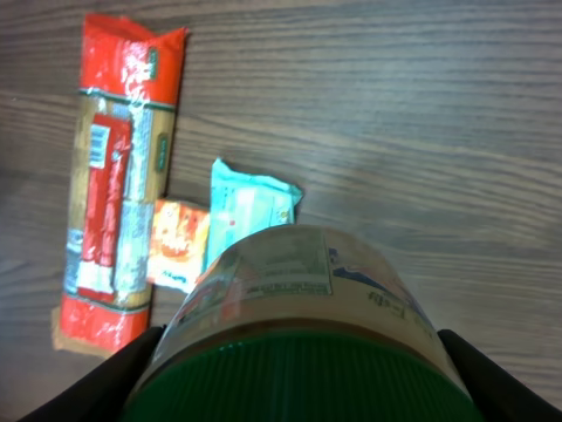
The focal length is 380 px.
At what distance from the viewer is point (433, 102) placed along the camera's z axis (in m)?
0.294

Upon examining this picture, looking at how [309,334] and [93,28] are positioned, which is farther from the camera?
[93,28]

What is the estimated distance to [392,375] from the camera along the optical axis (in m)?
0.056

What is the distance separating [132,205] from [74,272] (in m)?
0.082

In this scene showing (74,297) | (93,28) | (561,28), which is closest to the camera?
(561,28)

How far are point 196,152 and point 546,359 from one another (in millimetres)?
350

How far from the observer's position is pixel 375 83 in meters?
0.301

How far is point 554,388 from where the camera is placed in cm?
30.7

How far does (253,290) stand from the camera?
0.074 m

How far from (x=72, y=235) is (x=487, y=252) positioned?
1.166ft

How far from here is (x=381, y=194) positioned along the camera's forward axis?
12.33 inches

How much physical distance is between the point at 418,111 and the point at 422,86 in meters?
0.020

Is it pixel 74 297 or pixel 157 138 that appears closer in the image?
pixel 157 138

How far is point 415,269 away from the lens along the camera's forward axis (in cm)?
31.7

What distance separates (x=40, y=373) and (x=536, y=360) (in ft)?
1.591

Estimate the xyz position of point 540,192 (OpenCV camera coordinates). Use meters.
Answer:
(0.207, -0.014, 0.287)

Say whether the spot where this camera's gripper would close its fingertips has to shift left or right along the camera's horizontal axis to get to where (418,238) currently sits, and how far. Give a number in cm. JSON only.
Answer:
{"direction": "right", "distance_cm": 11.0}

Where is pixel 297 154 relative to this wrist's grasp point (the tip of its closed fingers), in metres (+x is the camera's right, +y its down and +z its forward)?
(0.009, -0.083, 0.228)

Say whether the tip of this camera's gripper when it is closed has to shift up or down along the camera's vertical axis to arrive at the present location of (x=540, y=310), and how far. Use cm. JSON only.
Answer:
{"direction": "down", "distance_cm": 4.8}

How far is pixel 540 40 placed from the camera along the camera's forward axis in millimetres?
271

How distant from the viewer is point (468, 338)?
31.6 centimetres

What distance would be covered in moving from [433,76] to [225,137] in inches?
7.04

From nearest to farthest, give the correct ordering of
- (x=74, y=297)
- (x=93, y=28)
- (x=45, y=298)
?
(x=93, y=28)
(x=74, y=297)
(x=45, y=298)

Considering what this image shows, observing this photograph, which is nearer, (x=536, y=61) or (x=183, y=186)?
(x=536, y=61)

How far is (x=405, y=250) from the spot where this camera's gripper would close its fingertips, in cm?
24.3

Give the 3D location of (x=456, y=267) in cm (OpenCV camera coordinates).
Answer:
(14.7, 4.8, 30.9)

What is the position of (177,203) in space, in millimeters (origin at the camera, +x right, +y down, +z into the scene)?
(-87, -6, 329)
